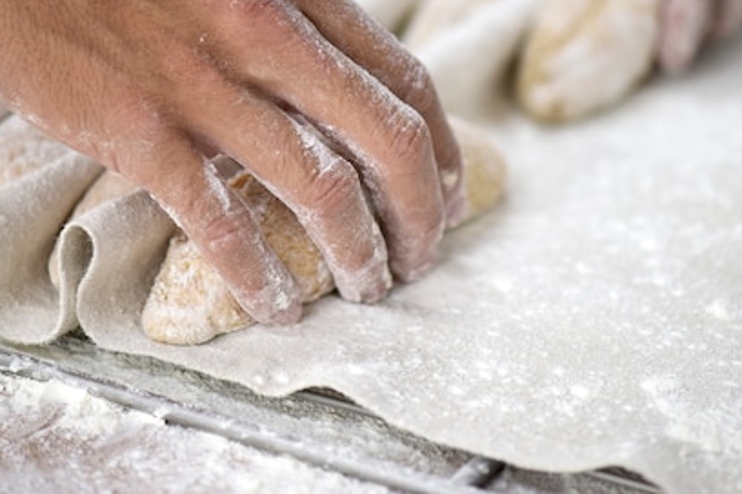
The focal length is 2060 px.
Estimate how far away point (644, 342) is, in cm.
67.5
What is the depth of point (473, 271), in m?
0.720
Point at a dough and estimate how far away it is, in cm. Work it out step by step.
Pixel: (208, 295)
Endpoints: (142, 316), (499, 153)
Apparent size = √((499 − 142)² + (316 − 153)²) = 392 px
True size ≈ 13.0 cm
Depth = focal length × true size ÷ apparent size = 2060 × 13.0 ÷ 392 = 68.3 cm
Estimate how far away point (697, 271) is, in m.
0.722
